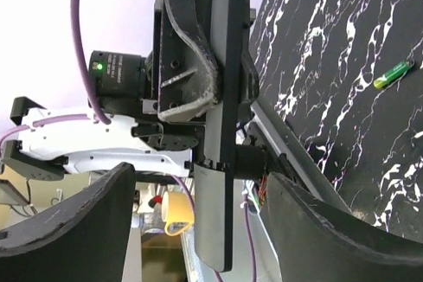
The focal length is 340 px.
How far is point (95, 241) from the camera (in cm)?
10.0
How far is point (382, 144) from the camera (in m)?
0.36
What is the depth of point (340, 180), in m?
0.42
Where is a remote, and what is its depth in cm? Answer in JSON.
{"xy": [216, 184], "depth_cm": 18.2}
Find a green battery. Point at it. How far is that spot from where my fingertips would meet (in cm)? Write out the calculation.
Where the fingertips would meet: pixel (198, 180), depth ≈ 14.9 cm
Green battery: pixel (393, 74), depth ≈ 34.9 cm
Forward = object depth - fingertip depth = 34.9 - 14.9 = 20.0 cm
Right of the fingertips ≈ 20.1 cm
Down from the fingertips ≈ -8.3 cm
Total distance = sqrt(forward^2 + right^2 + down^2) = sqrt(20.0^2 + 20.1^2 + (-8.3)^2) = 29.5 cm
